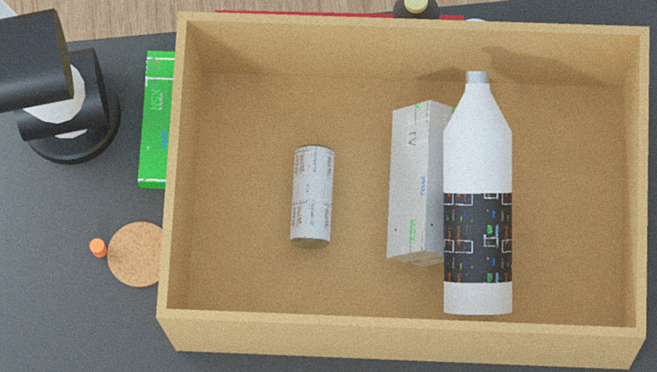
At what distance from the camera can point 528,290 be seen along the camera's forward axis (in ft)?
9.218

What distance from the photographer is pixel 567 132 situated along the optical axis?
9.396 ft

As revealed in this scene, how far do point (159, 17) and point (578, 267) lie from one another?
1.178m

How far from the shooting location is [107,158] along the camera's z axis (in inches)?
113.56

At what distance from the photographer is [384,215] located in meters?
2.844

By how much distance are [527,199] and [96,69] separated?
0.602m

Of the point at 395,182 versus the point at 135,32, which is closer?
the point at 395,182

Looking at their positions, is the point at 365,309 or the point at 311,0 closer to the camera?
the point at 365,309

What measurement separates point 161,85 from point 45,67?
0.528 m

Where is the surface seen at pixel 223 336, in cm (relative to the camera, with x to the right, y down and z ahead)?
(-13.4, 19.3, 269.8)

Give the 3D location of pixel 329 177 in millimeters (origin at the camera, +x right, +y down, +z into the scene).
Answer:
(2, -11, 2819)

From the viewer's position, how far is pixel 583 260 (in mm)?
2817

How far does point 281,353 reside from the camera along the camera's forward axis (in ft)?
9.171

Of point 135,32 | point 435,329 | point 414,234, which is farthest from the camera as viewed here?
point 135,32

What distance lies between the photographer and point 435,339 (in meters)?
2.648

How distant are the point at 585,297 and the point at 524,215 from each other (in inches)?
5.43

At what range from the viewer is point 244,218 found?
2.851 m
